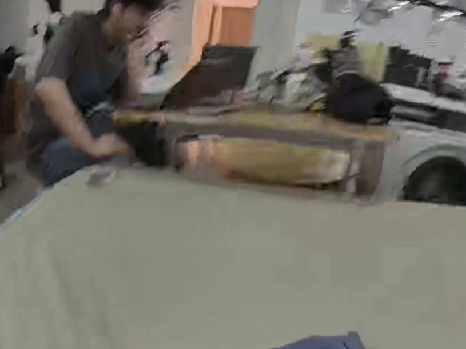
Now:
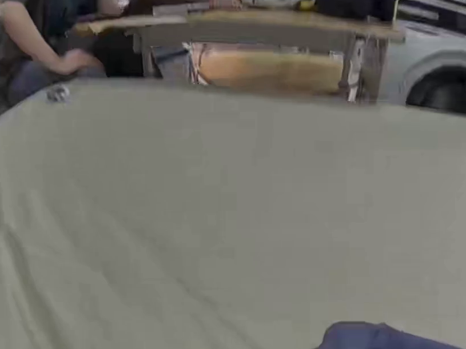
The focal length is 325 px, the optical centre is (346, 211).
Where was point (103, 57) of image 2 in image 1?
[132, 141]
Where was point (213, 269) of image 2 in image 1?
[274, 347]
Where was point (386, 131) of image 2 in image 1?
[388, 228]
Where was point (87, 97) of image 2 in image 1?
[124, 186]
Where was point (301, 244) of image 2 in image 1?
[334, 328]
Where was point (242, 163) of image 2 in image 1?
[280, 262]
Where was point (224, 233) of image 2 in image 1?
[277, 320]
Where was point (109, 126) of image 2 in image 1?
[158, 220]
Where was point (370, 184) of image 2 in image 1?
[380, 278]
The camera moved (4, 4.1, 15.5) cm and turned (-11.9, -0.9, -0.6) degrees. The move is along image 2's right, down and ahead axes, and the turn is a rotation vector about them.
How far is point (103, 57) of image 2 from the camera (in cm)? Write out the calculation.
Match in image 1: (132, 141)
Lens distortion: too large to triangulate
Depth ≈ 82.7 cm
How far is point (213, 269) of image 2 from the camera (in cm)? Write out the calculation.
Match in image 1: (274, 347)
Lens distortion: too large to triangulate
Depth ≈ 31.8 cm
